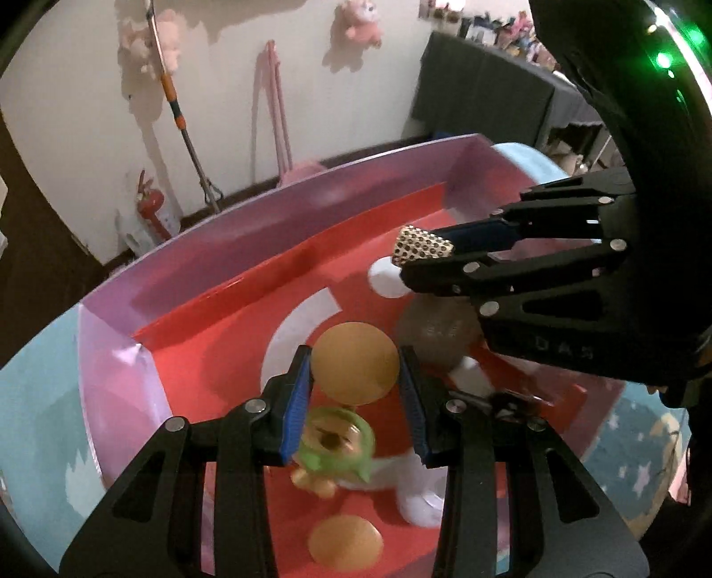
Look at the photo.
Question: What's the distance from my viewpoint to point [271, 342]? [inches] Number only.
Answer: 6.6

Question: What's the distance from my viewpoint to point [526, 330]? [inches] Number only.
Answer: 2.6

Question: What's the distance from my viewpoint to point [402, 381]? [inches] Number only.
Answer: 4.3

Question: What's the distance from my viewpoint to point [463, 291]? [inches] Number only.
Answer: 4.3

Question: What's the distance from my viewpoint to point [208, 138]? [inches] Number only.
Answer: 34.0

